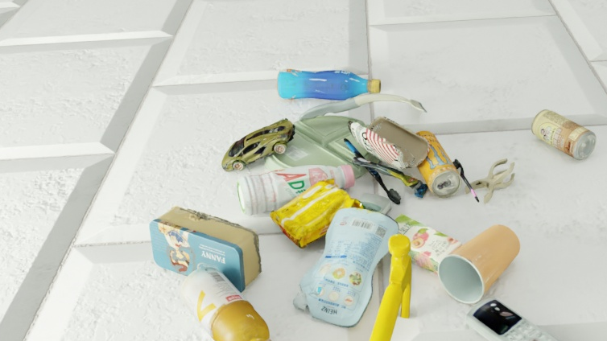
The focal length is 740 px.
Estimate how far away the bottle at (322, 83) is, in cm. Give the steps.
Edges: (277, 84), (380, 86)
Real size ≈ 22.0 cm
Size in the image = √((380 - 277)² + (86 - 84)²) = 103 px
Depth = focal length · real size / size in the image = 740 · 22.0 / 103 = 158.1 cm
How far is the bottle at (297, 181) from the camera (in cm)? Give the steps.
Edges: (238, 198), (354, 176)
Real size ≈ 20.3 cm
Size in the image = √((354 - 238)² + (198 - 176)²) = 118 px
Depth = focal length · real size / size in the image = 740 · 20.3 / 118 = 127.3 cm
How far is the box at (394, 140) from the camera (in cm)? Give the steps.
Edges: (350, 122), (422, 162)
Real size ≈ 14.6 cm
Size in the image = √((422 - 350)² + (162 - 122)²) = 82 px
Depth = focal length · real size / size in the image = 740 · 14.6 / 82 = 131.8 cm
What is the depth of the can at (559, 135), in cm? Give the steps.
Edges: (533, 119), (593, 149)
Real size ≈ 12.6 cm
Size in the image = √((593 - 533)² + (149 - 119)²) = 67 px
Depth = focal length · real size / size in the image = 740 · 12.6 / 67 = 139.2 cm
